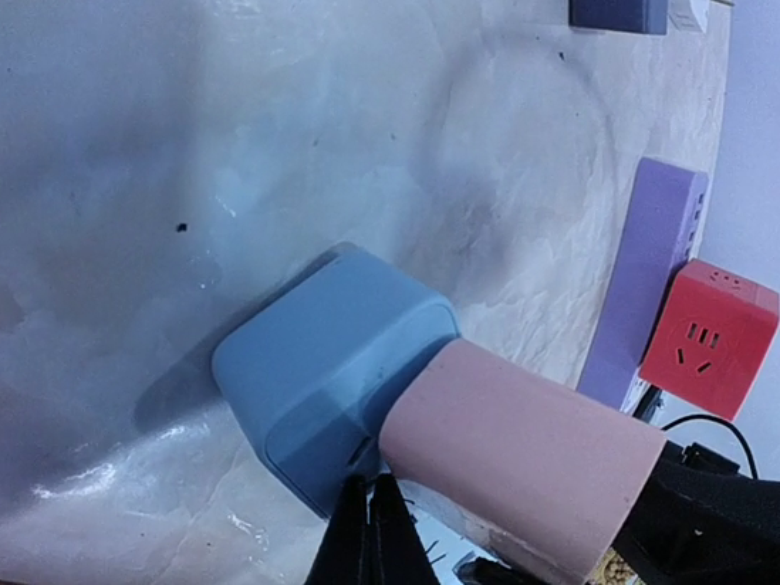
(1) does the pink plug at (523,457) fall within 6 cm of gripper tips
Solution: Yes.
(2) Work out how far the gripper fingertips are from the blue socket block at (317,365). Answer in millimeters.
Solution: About 35 mm.
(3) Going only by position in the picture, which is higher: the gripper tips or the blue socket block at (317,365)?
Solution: The blue socket block at (317,365).
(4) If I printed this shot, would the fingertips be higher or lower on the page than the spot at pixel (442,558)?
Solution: Higher.
